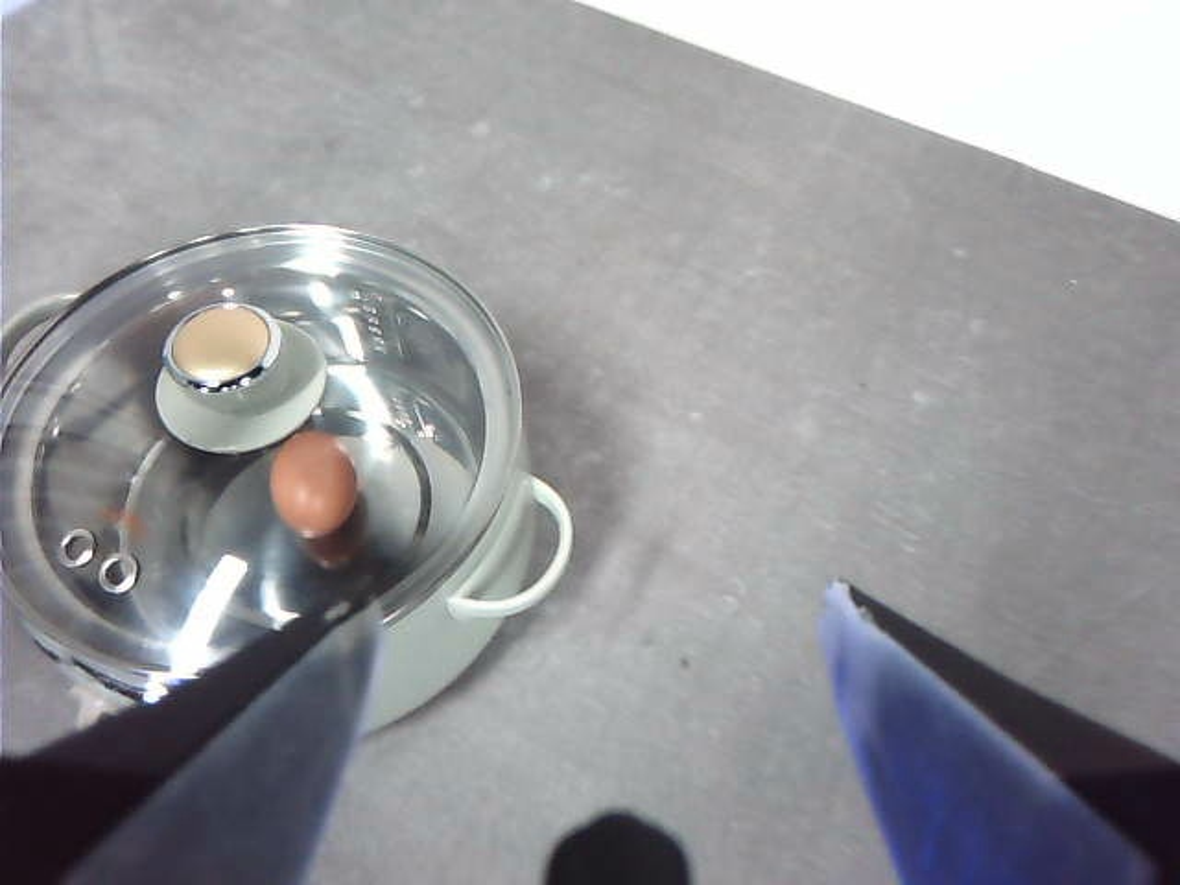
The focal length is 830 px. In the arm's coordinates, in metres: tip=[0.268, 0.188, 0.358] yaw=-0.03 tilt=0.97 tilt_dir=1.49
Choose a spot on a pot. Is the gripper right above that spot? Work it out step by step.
Pot: at (441, 651)
Going straight down, the gripper lands at: (537, 875)
Error right in the picture ~ -0.053 m
Error up in the picture ~ 0.083 m
Picture right, in the arm's axes = (cos(yaw), sin(yaw)) = (cos(-0.03), sin(-0.03)) = (1.000, -0.030)
Picture up, in the arm's axes = (-sin(yaw), cos(yaw)) = (0.030, 1.000)
Move = error right * picture right + error up * picture up = -0.053 * (1.000, -0.030) + 0.083 * (0.030, 1.000) = (-0.051, 0.085) m
New position = tip + move = (0.268, 0.188) + (-0.051, 0.085) = (0.217, 0.273) m
Distance to move = sqrt((-0.051)**2 + 0.085**2) = 0.099 m
Lined up (within 0.02 m)? 0.099 >= 0.02, so no
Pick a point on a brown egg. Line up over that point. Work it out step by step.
Brown egg: at (312, 483)
Going straight down, the gripper lands at: (537, 875)
Error right in the picture ~ -0.126 m
Error up in the picture ~ 0.164 m
Picture right, in the arm's axes = (cos(yaw), sin(yaw)) = (cos(-0.03), sin(-0.03)) = (1.000, -0.030)
Picture up, in the arm's axes = (-sin(yaw), cos(yaw)) = (0.030, 1.000)
Move = error right * picture right + error up * picture up = -0.126 * (1.000, -0.030) + 0.164 * (0.030, 1.000) = (-0.121, 0.168) m
New position = tip + move = (0.268, 0.188) + (-0.121, 0.168) = (0.147, 0.356) m
Distance to move = sqrt((-0.121)**2 + 0.168**2) = 0.207 m
Lined up before the move (within 0.02 m)? 0.207 >= 0.02, so no
